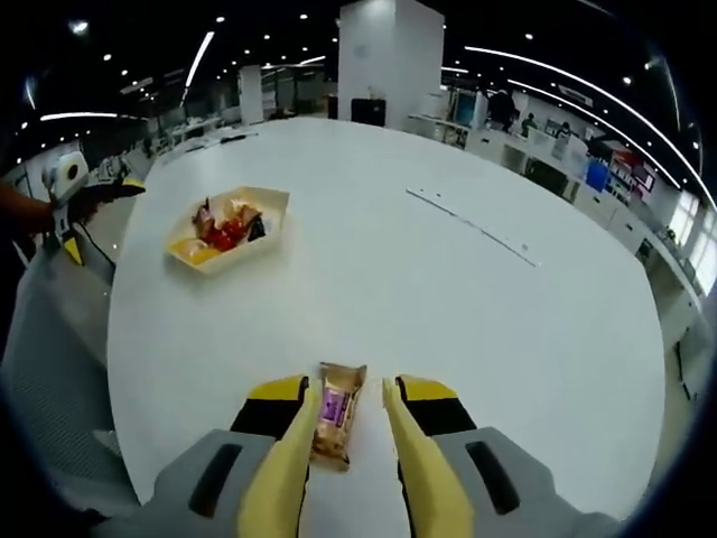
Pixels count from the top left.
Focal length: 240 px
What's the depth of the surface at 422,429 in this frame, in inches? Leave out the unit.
2.5

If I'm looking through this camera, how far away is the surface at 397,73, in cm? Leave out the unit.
196.8

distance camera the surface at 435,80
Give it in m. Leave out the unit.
2.253

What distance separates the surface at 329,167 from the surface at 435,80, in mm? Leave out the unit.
3120

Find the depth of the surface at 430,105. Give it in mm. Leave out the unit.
2009

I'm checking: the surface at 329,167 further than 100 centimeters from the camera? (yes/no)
No

